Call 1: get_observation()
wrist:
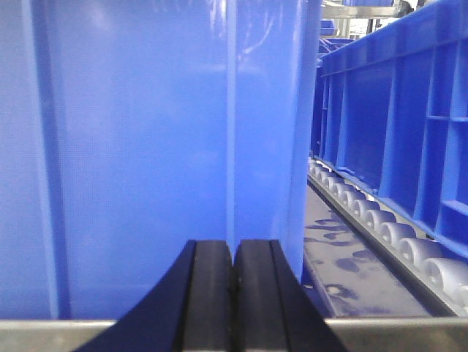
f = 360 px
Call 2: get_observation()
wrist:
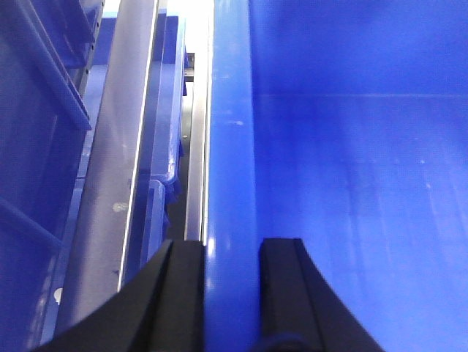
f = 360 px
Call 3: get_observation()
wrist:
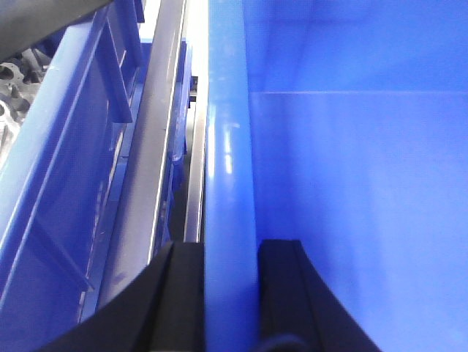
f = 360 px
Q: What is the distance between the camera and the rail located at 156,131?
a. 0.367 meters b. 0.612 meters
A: a. 0.367 meters
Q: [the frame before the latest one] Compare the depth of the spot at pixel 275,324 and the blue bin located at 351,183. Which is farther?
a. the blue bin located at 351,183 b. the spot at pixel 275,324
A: a. the blue bin located at 351,183
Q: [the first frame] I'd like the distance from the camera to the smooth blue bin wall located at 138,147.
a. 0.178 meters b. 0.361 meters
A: a. 0.178 meters
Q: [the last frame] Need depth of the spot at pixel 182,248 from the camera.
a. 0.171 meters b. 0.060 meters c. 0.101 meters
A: c. 0.101 meters
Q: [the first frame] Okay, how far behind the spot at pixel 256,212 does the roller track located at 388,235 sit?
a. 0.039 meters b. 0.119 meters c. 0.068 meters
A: b. 0.119 meters
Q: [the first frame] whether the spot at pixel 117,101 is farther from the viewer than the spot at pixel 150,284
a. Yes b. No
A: b. No
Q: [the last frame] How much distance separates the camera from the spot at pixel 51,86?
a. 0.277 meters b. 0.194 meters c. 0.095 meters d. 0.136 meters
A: b. 0.194 meters
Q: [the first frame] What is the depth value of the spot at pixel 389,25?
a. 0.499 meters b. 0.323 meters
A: b. 0.323 meters
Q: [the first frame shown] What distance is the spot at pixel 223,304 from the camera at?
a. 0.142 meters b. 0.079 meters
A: b. 0.079 meters
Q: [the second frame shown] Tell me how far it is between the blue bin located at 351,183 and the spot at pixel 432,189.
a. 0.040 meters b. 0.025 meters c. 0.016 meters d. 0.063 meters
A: d. 0.063 meters
